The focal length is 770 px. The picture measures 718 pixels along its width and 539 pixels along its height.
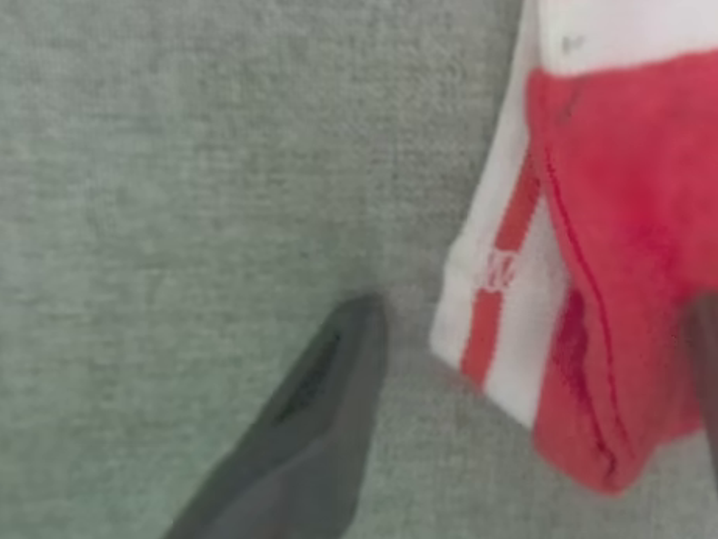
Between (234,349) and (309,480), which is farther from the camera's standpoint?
(234,349)

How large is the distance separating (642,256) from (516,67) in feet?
0.100

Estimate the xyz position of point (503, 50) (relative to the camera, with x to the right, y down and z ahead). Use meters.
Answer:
(0.018, -0.029, 0.098)

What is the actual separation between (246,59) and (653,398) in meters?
0.070

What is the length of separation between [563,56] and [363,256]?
0.119ft

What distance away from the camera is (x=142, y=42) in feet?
0.315

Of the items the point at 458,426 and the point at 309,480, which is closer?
the point at 309,480

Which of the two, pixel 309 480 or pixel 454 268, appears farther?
pixel 454 268

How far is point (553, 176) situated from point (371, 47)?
0.091 feet

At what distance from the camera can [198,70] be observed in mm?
97

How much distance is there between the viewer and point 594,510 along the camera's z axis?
0.113m

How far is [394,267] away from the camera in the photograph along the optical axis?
0.102 m

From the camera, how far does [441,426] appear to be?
108 millimetres

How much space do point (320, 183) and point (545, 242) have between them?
0.030 m

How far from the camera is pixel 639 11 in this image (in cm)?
9.4

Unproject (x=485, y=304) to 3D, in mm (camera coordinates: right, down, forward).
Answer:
(17, 5, 102)

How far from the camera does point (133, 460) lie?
10.6 cm

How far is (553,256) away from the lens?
9.9cm

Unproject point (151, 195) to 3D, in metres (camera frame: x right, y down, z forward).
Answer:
(-0.023, -0.009, 0.099)

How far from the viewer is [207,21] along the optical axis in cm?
9.6
